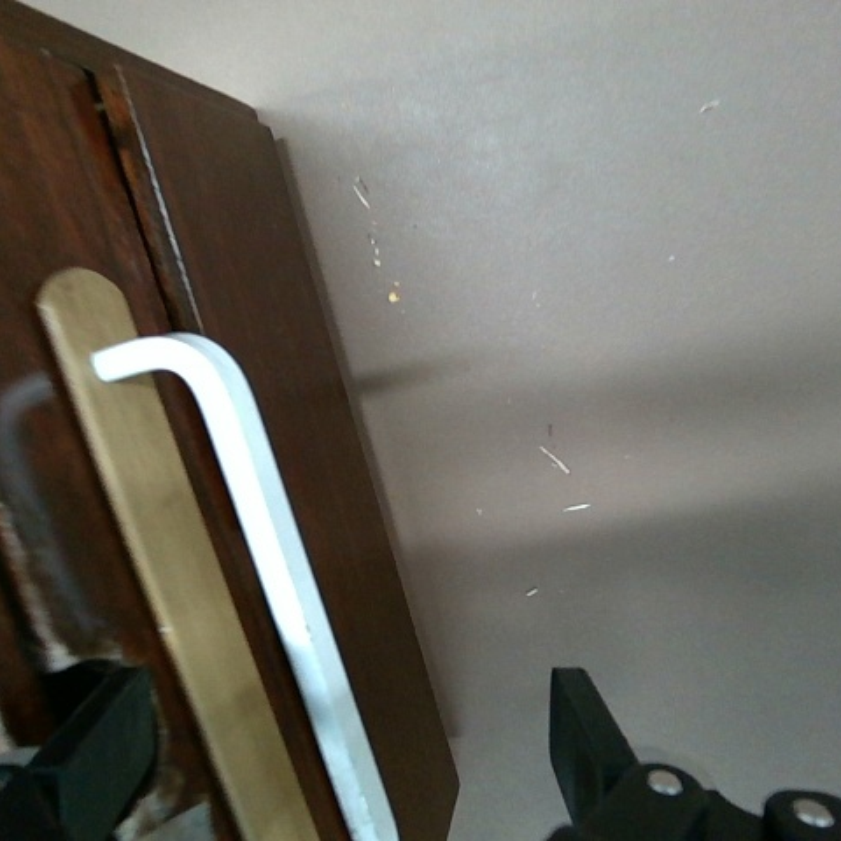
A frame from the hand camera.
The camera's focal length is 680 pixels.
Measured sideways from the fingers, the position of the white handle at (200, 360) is 3.4 centimetres to the left.
